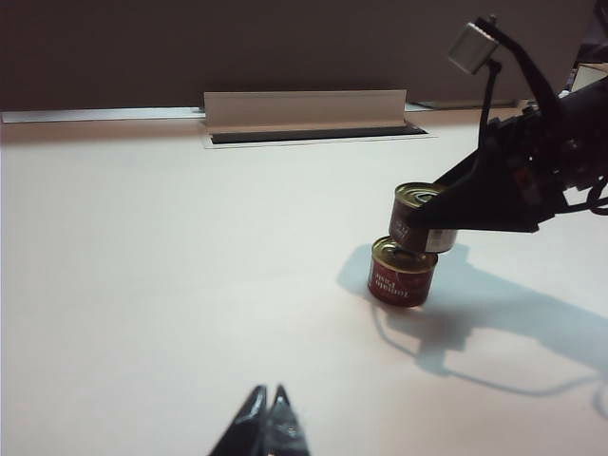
### For alignment with the can @ (400, 273), is a left correction of the hand required?
No

### How far should the end effector advance along its axis to be level with the can @ (400, 273), in cm?
21.9 cm

